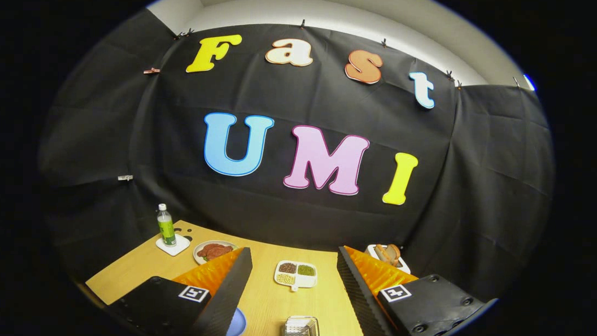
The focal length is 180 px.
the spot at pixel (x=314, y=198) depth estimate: 78.4 centimetres
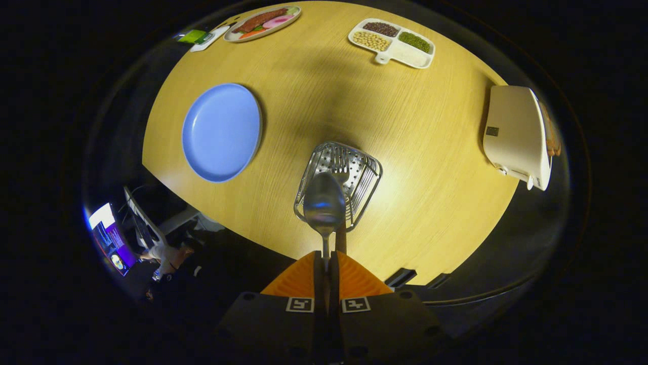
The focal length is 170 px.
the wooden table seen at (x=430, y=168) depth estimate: 24.8 centimetres
